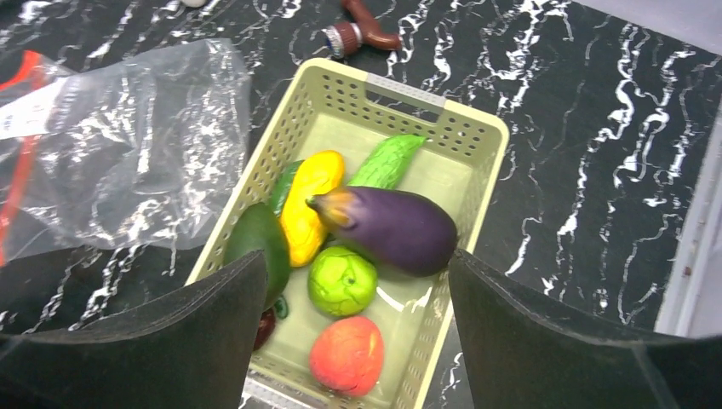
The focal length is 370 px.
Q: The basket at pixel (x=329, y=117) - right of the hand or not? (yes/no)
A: no
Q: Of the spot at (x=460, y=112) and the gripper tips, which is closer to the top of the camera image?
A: the spot at (x=460, y=112)
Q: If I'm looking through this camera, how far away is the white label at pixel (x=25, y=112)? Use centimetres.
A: 33.7 cm
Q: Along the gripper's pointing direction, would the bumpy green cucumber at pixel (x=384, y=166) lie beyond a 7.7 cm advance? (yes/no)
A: yes
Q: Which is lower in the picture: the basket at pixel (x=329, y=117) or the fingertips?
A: the fingertips
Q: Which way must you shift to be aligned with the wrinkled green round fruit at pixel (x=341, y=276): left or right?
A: left
